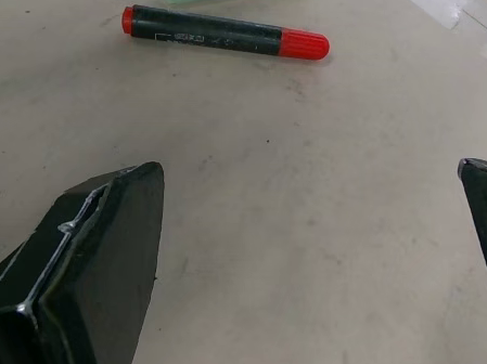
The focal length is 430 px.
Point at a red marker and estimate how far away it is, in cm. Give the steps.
Location: (149, 23)
Edges: (122, 19), (329, 49)
Span in the image = sqrt((329 - 122)^2 + (49 - 19)^2) = 209 px
Physical span ≈ 11.6 cm
Depth = focal length * physical span / span in the image = 430 * 11.6 / 209 = 23.9 cm
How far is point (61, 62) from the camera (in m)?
0.217
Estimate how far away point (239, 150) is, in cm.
20.9
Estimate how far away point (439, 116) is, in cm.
24.4
